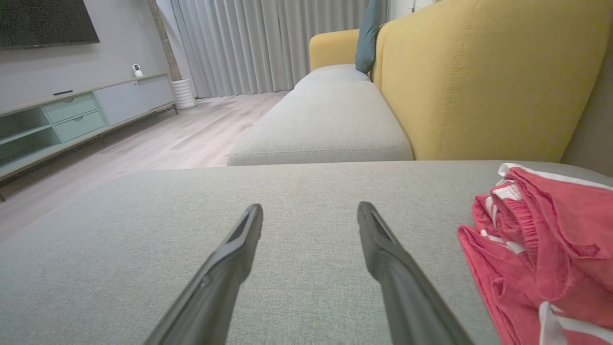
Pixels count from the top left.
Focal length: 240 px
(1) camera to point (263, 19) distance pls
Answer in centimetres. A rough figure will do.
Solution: The z-distance from the camera to point (263, 19) is 325cm.
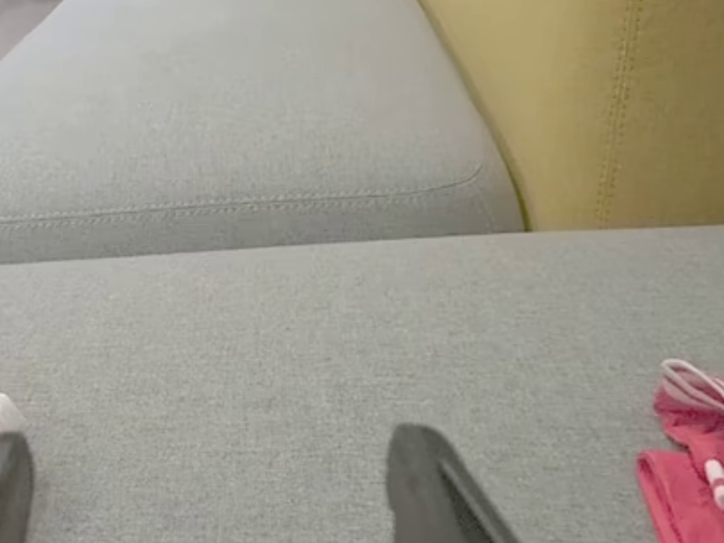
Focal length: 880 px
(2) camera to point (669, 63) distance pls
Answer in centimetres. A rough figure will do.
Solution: The z-distance from the camera to point (669, 63) is 60cm.
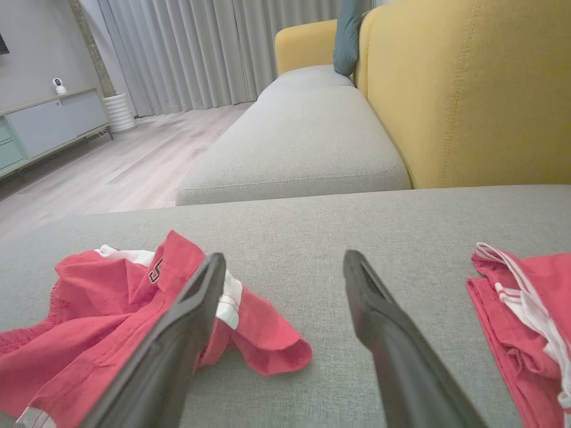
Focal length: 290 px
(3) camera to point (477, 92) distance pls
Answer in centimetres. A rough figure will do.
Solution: The z-distance from the camera to point (477, 92) is 48cm.
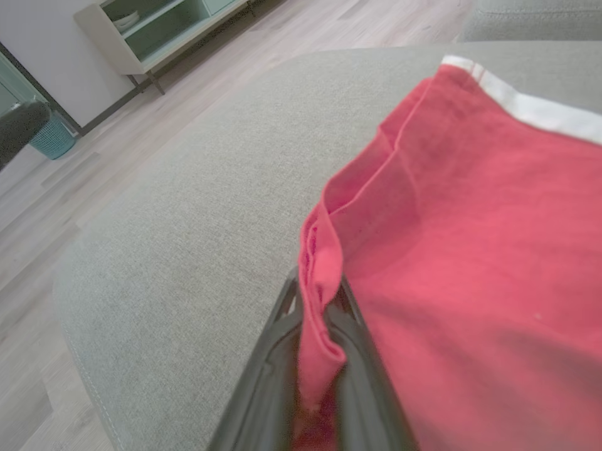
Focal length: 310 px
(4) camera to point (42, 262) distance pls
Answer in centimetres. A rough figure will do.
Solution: The z-distance from the camera to point (42, 262) is 129cm.
